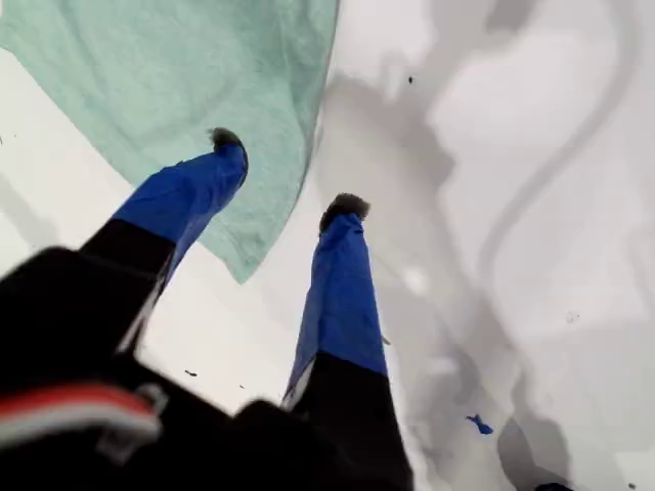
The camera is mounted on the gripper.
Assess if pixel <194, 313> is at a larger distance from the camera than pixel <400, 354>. yes
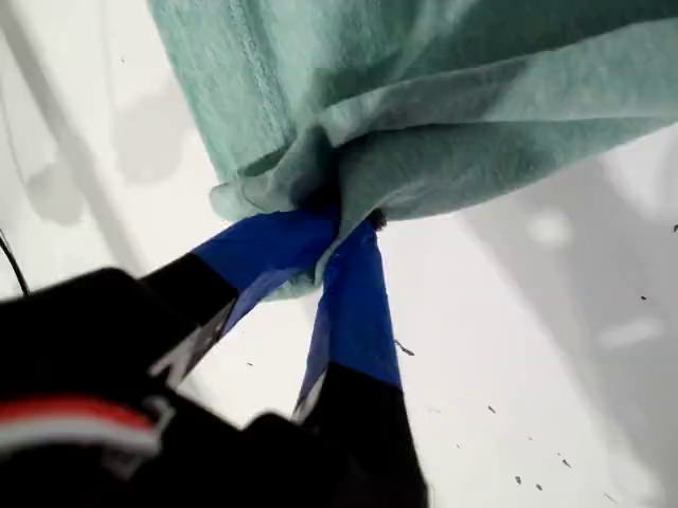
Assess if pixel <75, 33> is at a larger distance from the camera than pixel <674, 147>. yes
